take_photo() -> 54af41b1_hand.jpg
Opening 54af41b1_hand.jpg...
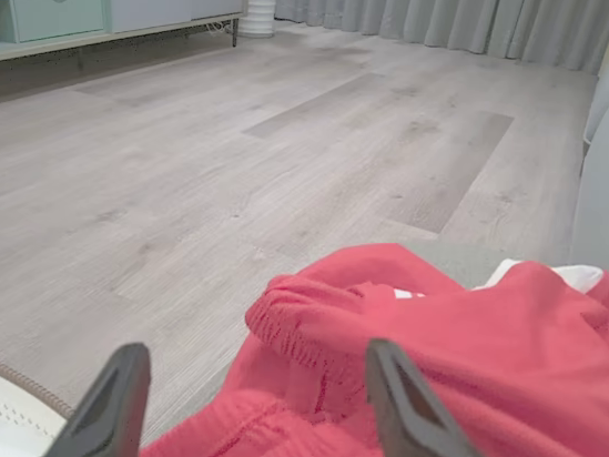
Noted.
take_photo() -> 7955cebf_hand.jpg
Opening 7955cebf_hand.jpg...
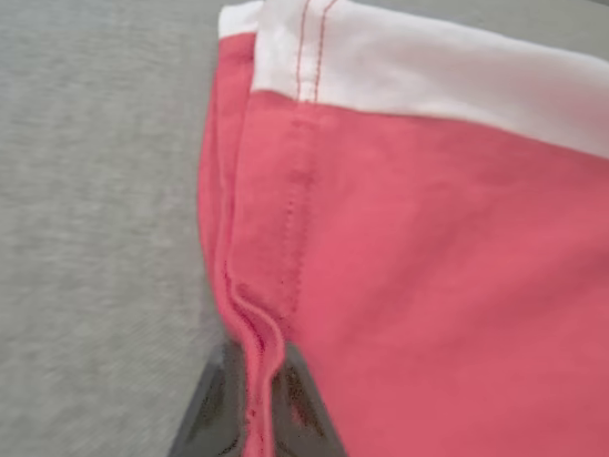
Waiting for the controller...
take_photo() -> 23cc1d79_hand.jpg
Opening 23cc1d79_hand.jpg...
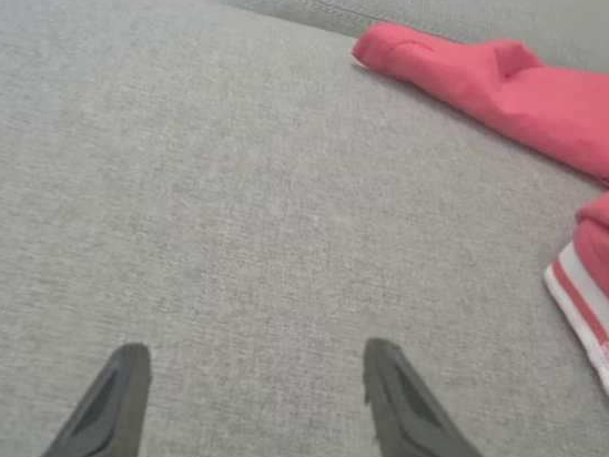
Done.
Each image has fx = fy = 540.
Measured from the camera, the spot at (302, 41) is 0.317 meters away.
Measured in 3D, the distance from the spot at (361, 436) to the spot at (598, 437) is 0.072 meters.
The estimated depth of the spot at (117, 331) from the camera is 0.136 meters.
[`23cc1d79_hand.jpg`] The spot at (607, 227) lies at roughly 0.182 meters from the camera.
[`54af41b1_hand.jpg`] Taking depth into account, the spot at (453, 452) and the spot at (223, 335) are 0.834 meters apart.
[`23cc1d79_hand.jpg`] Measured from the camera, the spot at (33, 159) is 0.177 meters away.
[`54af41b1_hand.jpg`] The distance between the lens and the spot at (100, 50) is 2.661 meters.
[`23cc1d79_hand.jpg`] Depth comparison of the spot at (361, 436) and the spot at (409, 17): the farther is the spot at (409, 17).
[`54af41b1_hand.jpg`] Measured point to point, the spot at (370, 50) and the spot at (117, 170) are 2.253 meters apart.
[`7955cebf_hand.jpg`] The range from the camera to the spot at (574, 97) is 0.157 meters.
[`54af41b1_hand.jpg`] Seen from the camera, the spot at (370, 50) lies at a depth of 3.333 meters.
